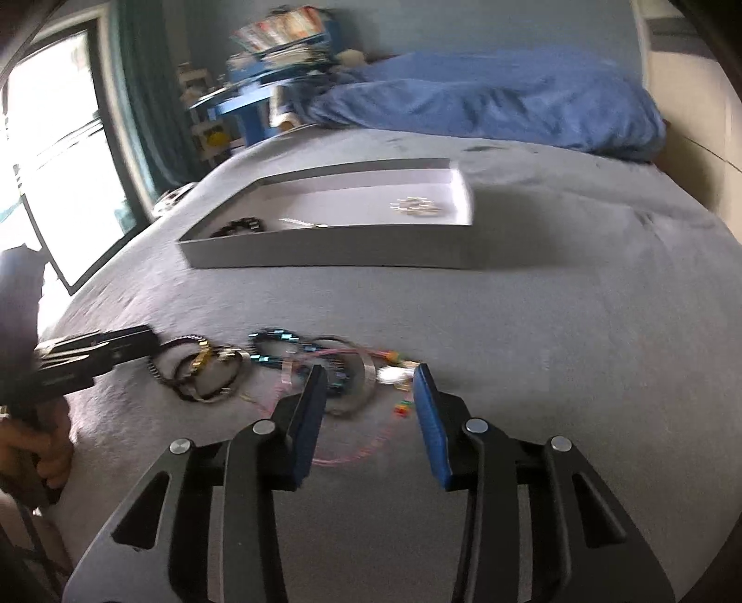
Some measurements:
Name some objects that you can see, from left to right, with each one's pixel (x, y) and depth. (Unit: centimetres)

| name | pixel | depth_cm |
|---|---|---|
| black beaded bracelet | [203, 343] | 18.3 |
| blue desk | [244, 106] | 125.2 |
| black beaded bracelet | [252, 224] | 31.6 |
| gray shallow box | [341, 214] | 30.6 |
| silver bangle bracelet | [364, 396] | 14.1 |
| silver hair clip | [416, 206] | 28.4 |

